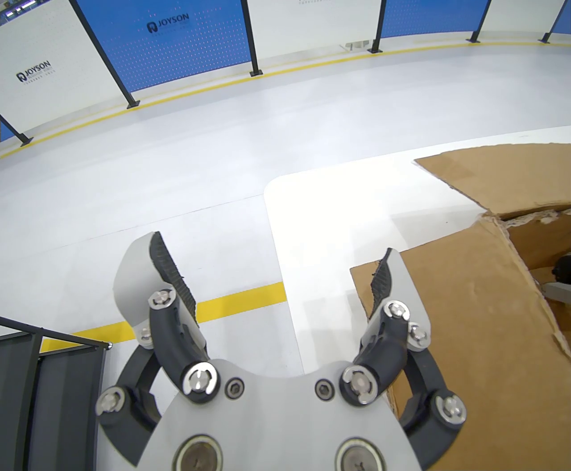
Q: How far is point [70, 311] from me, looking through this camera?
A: 104.2 centimeters
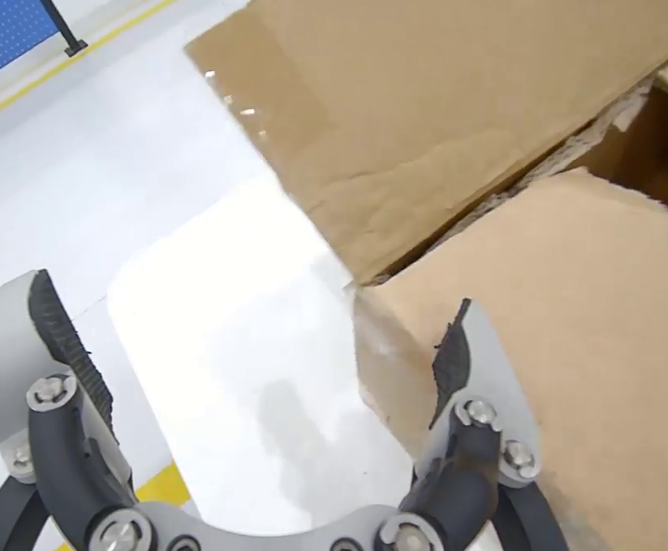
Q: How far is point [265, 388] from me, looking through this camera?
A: 29.5 centimeters
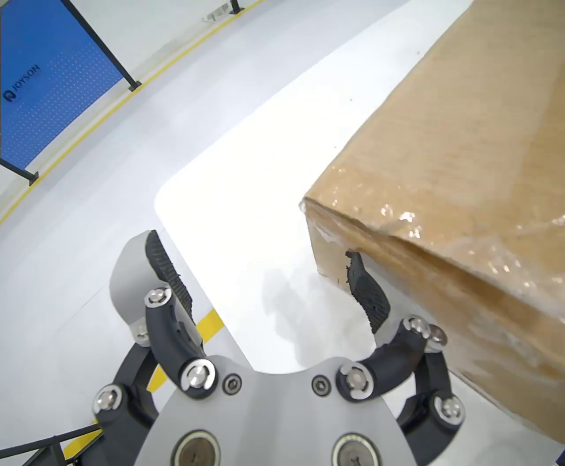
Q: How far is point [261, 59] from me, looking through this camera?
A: 164.2 centimeters
